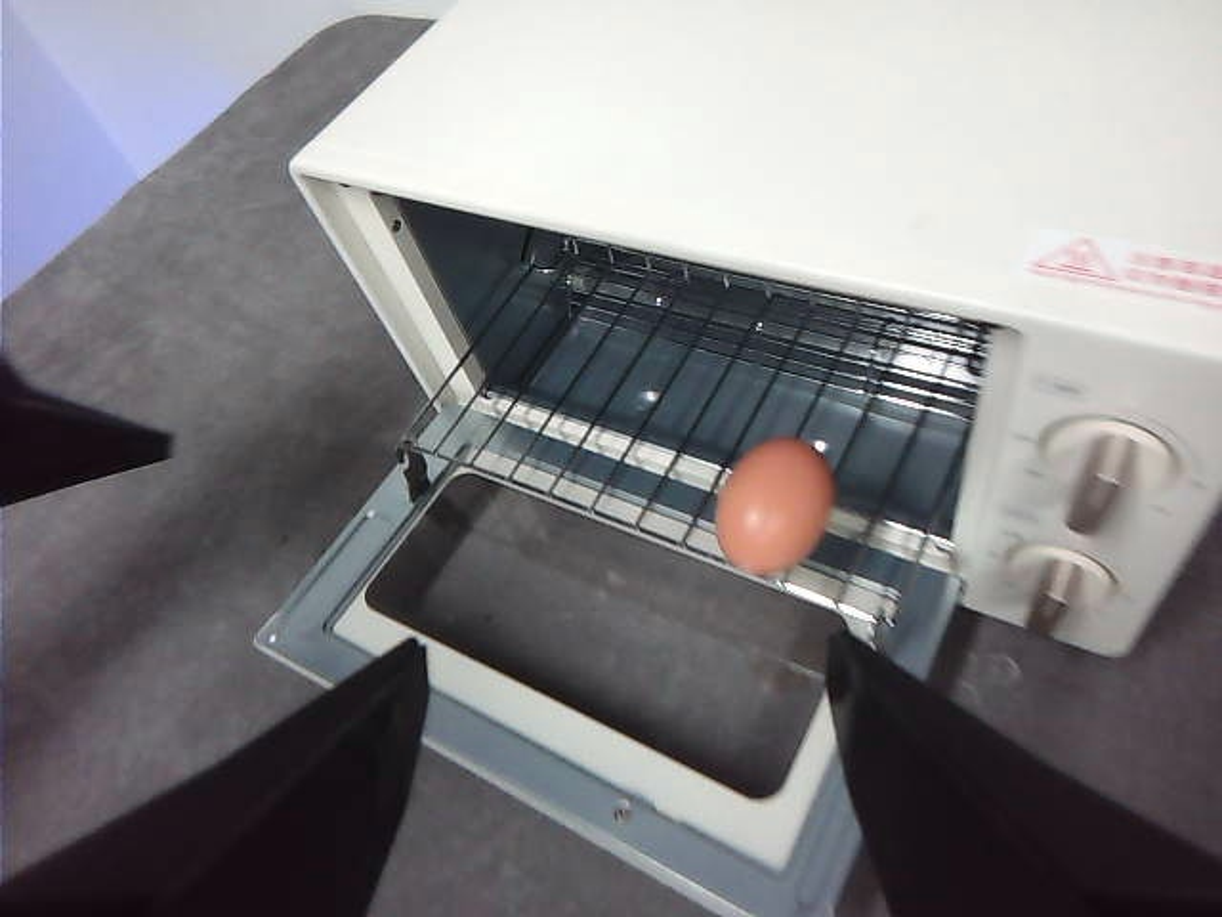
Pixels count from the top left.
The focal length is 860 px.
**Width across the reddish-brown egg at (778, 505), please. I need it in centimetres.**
Approx. 4.8 cm.

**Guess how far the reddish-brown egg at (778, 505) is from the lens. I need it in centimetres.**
Approx. 34.1 cm.

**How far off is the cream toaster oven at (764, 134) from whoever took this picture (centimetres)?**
Approx. 30.4 cm.

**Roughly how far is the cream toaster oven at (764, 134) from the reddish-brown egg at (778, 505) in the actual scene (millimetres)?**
Approx. 138 mm.

